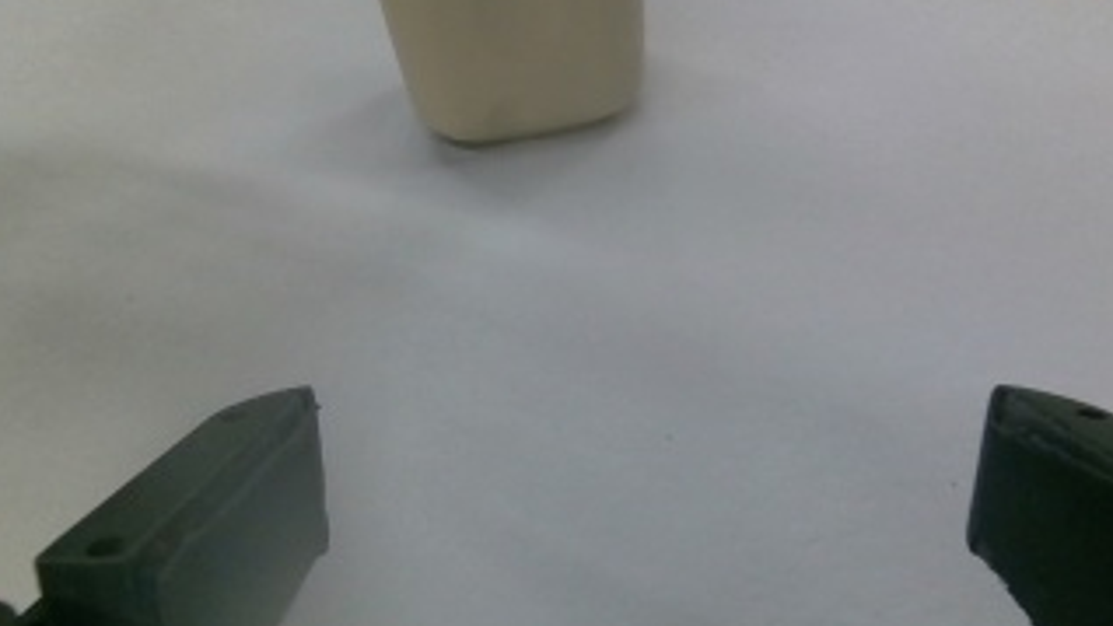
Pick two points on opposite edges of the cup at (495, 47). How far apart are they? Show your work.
Real size ≈ 7.9 cm
Edges: (393, 47), (642, 47)
Apparent size = 642 - 393 = 249 px
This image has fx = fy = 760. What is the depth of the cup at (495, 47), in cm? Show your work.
Depth = focal length × real size / apparent size = 760 × 7.9 / 249 = 24.1 cm
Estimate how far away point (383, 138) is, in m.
0.28
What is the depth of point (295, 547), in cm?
8.8
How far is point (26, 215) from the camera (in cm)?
27.0
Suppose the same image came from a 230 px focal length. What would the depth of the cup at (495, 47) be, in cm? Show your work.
Depth = focal length × real size / apparent size = 230 × 7.9 / 249 = 7.3 cm
